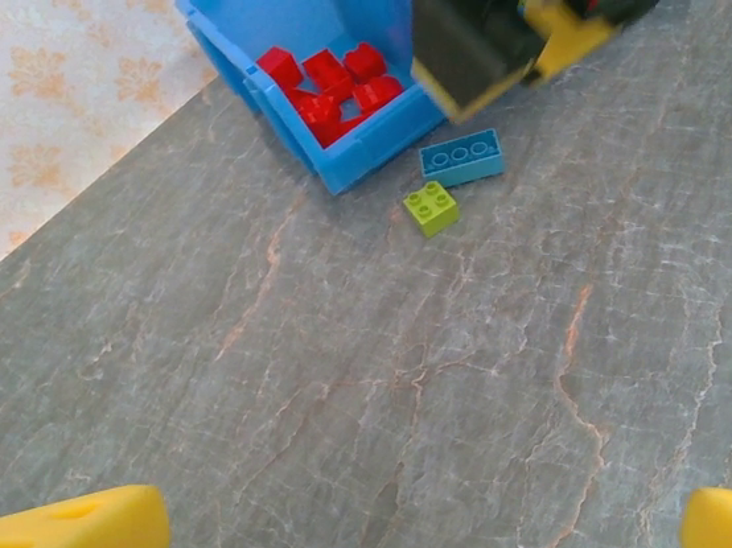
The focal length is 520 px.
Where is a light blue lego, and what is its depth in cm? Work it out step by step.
Pixel: (465, 159)
Edges: (422, 170), (500, 150)
Size in pixels = sqrt((500 - 422)^2 + (170 - 150)^2) = 81 px
Physical size ≈ 6.5 cm
Distance from the camera = focal length * physical size / size in pixels = 520 * 6.5 / 81 = 41.7 cm
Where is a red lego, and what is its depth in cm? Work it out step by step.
Pixel: (365, 65)
Edges: (351, 73), (380, 52)
Size in pixels = sqrt((380 - 351)^2 + (73 - 52)^2) = 36 px
Physical size ≈ 3.6 cm
Distance from the camera = focal length * physical size / size in pixels = 520 * 3.6 / 36 = 52.0 cm
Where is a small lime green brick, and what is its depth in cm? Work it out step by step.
Pixel: (432, 207)
Edges: (421, 190), (446, 227)
Size in pixels = sqrt((446 - 421)^2 + (227 - 190)^2) = 45 px
Physical size ≈ 3.6 cm
Distance from the camera = focal length * physical size / size in pixels = 520 * 3.6 / 45 = 41.6 cm
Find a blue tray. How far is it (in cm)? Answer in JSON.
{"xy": [324, 29], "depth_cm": 55.8}
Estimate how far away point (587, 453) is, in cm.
30.6
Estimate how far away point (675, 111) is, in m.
0.407
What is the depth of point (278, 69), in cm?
52.1
